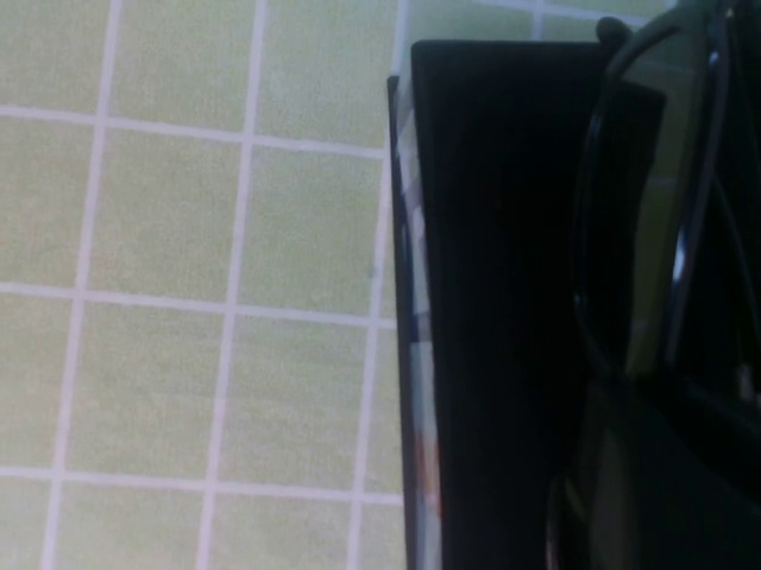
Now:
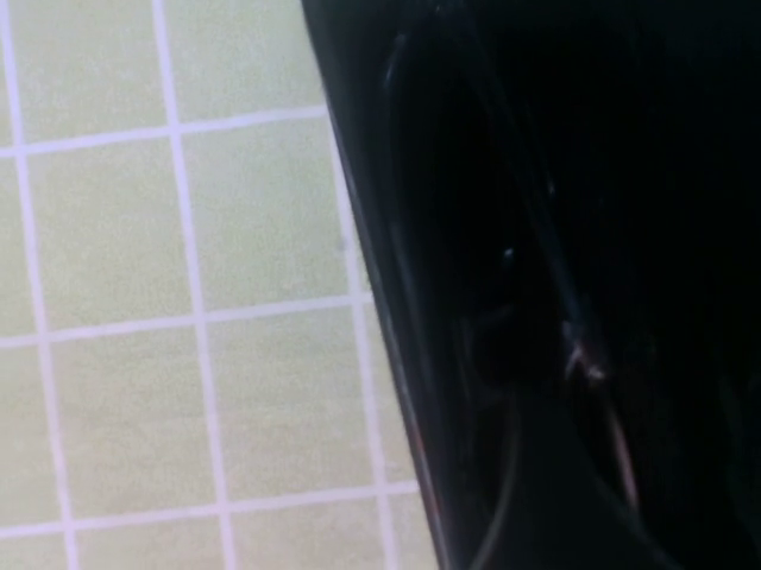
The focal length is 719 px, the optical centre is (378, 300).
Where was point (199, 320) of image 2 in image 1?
[229, 310]
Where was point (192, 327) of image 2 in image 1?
[221, 315]
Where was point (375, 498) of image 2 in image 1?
[350, 503]
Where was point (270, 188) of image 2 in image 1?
[320, 209]
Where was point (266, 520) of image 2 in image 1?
[248, 505]
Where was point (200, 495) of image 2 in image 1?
[192, 470]
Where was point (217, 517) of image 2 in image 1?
[202, 493]
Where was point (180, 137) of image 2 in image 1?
[251, 146]
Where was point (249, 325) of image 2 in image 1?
[273, 325]
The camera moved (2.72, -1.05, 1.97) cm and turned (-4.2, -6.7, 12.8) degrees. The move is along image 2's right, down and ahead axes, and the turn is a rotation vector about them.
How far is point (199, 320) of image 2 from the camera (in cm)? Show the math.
In image 1: (229, 310)
Lens distortion: small
With the camera's turn undone = (229, 310) rotated by (4.2, 6.7, -12.8) degrees = (314, 281)
Disparity in x = 314 - 199 = 115 px
Pixels from centre = 314 - 378 = -64 px
Depth = (focal length * move right - pixels from centre * move ahead) / disparity = (719 * 2.72 - (-64) * 1.97) / 115 = (1955.68 - (-126.08)) / 115 = 2081.76 / 115 = 18.1 cm
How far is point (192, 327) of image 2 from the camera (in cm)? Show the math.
In image 1: (221, 315)
Lens distortion: small
With the camera's turn undone = (221, 315) rotated by (4.2, 6.7, -12.8) degrees = (308, 287)
Disparity in x = 308 - 192 = 116 px
Pixels from centre = 308 - 378 = -70 px
Depth = (focal length * move right - pixels from centre * move ahead) / disparity = (719 * 2.72 - (-70) * 1.97) / 116 = (1955.68 - (-137.9)) / 116 = 2093.58 / 116 = 18.0 cm
